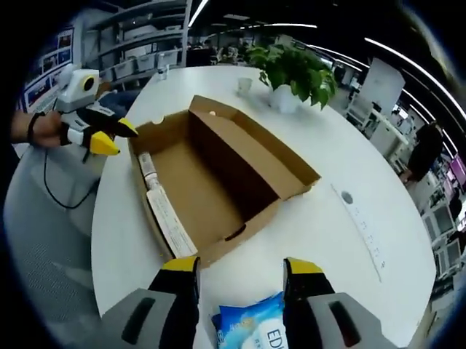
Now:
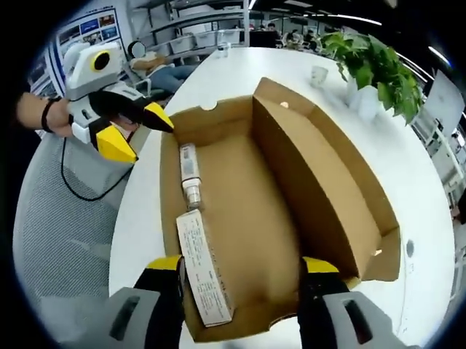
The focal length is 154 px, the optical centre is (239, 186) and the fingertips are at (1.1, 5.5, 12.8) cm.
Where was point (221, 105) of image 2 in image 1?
[167, 119]
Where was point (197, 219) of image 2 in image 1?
[161, 189]
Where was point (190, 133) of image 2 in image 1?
[145, 143]
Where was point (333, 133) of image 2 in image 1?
[252, 127]
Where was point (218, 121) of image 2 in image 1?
[165, 131]
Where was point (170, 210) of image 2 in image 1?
[141, 190]
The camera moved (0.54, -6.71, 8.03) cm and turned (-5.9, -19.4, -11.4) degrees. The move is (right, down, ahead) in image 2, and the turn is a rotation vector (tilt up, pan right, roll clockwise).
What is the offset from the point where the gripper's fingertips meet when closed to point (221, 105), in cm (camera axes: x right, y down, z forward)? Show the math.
In image 1: (167, 119)
Lens distortion: too large to triangulate
Depth ≈ 22.4 cm
Right of the camera ≈ -3.0 cm
Down from the camera ≈ -13.2 cm
Offset = (right, down, depth) − fingertips = (-3.0, -13.2, 22.4) − (1.1, 5.5, 12.8) = (-4.1, -18.7, 9.6) cm
Is that point where the fingertips would close? no
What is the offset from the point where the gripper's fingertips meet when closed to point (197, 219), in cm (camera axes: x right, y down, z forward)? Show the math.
In image 1: (161, 189)
Lens distortion: small
Without the rotation = (161, 189) rotated by (5.9, 19.4, 11.4) degrees = (221, 164)
Disparity in y = 164 − 219 = -55 px
Pixels from centre = 164 − 186 = -22 px
Depth = (focal length × move down − pixels from centre × move ahead) ÷ disparity = (154 × (-6.71) − (-22) × 8.03) ÷ (-55) = (-1033.34 − (-176.66)) ÷ (-55) = -856.68 ÷ (-55) = 15.6 cm
Right of the camera ≈ -4.4 cm
Down from the camera ≈ 3.5 cm
Offset = (right, down, depth) − fingertips = (-4.4, 3.5, 15.6) − (1.1, 5.5, 12.8) = (-5.5, -2.0, 2.8) cm
Is that point where the fingertips would close? no
